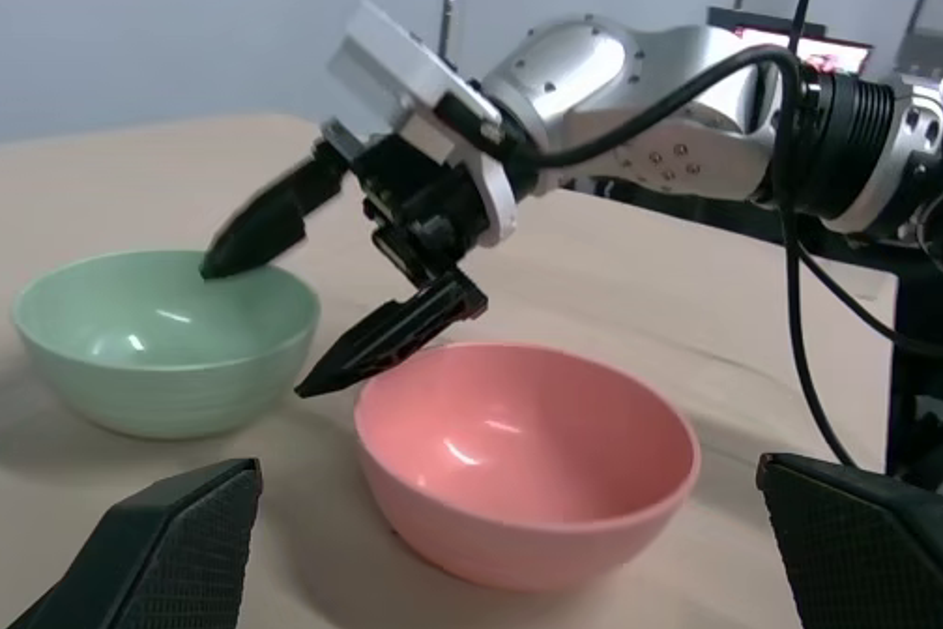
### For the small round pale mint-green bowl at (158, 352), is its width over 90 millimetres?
yes

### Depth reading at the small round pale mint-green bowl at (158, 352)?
375 millimetres

